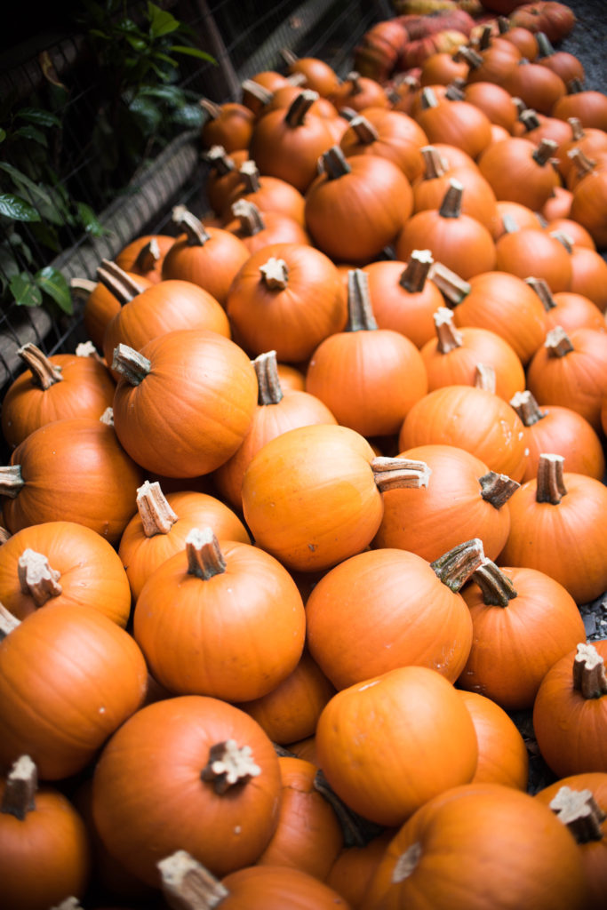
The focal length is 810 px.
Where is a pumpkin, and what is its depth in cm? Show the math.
Location: (187, 786)
Endpoints: (93, 810), (277, 764)
Size in pixels = √((277 - 93)² + (810 - 764)²) = 190 px
Real size ≈ 16.7 cm
Distance = focal length · real size / size in pixels = 810 · 16.7 / 190 = 71.2 cm
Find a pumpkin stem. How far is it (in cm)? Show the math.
Location: (359, 303)
Endpoints: (355, 268), (362, 331)
Size in pixels = √((362 - 355)² + (331 - 268)²) = 63 px
Real size ≈ 9.1 cm
Distance = focal length · real size / size in pixels = 810 · 9.1 / 63 = 117.0 cm
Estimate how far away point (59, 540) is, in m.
0.906
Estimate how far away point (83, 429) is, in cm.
103.4
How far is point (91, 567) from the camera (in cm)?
89.5
